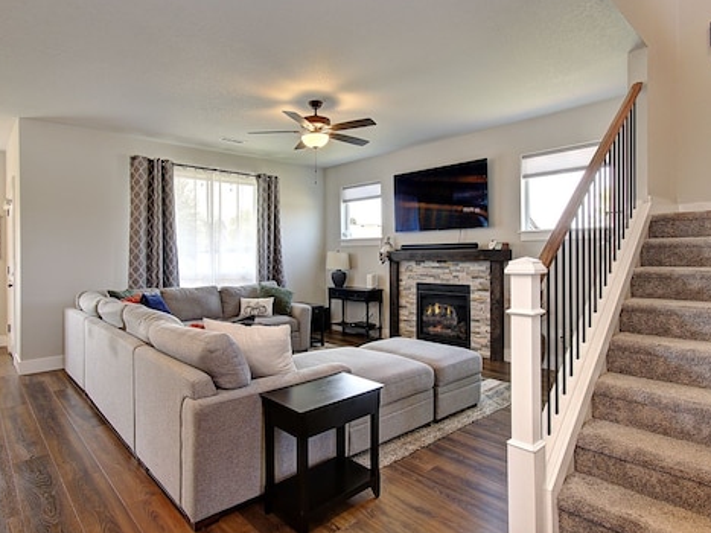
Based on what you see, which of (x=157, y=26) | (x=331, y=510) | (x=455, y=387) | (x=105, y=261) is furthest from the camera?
(x=105, y=261)

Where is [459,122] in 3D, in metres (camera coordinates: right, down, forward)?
(1.19, -1.66, 5.07)

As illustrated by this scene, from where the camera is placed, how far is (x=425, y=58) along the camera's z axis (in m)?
3.36

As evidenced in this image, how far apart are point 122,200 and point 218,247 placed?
1384 millimetres

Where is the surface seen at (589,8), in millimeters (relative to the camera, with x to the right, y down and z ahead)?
(1459, -1612, 2748)

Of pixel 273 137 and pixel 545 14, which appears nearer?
pixel 545 14

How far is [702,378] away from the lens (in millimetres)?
2158

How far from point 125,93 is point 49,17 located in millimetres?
1323

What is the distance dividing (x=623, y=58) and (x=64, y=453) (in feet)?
16.2

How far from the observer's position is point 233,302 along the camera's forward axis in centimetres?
572

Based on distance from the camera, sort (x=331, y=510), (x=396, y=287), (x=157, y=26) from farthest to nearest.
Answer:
(x=396, y=287) → (x=157, y=26) → (x=331, y=510)

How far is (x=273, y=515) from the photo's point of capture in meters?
2.21

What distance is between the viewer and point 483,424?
335 cm

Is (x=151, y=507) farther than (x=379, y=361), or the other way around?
(x=379, y=361)

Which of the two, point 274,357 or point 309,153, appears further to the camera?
point 309,153

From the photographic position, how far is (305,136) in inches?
159

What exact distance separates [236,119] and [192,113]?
18.3 inches

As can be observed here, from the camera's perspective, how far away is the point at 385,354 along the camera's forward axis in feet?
11.7

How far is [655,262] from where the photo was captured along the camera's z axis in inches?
117

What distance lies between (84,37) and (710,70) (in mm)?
4710

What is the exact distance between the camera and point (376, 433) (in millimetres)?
2359

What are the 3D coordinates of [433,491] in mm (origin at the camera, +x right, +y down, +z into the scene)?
(417, 1214, 2438)

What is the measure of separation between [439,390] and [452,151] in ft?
11.4
